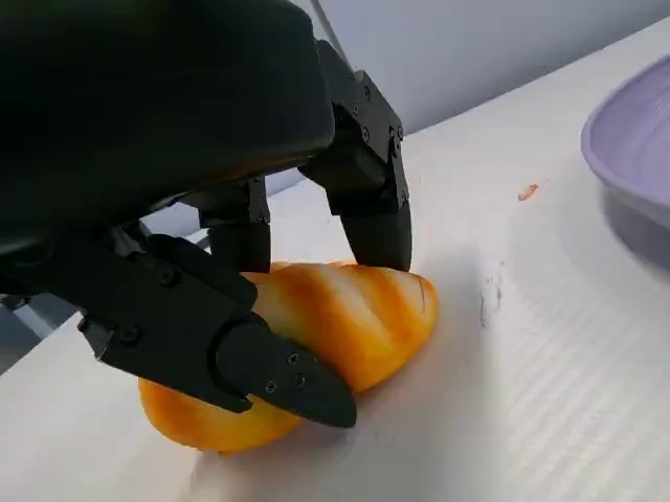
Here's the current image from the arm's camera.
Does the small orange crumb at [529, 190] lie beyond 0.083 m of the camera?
Yes

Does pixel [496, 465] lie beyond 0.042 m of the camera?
Yes

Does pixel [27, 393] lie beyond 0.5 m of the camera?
No

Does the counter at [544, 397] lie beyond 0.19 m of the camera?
No

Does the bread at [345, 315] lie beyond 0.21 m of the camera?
No

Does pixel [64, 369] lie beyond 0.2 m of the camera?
Yes

